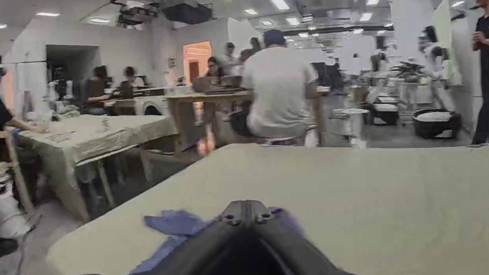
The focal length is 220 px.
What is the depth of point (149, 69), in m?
7.50
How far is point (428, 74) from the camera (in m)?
2.26
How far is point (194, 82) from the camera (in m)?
2.80
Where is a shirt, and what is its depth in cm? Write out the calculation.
Location: (278, 74)
Edge pixels: (280, 47), (280, 137)
Apparent span = 137 - 47 = 90 px
True span ~ 64.8 cm
Depth = focal length * true span / apparent span = 220 * 64.8 / 90 = 158.4 cm
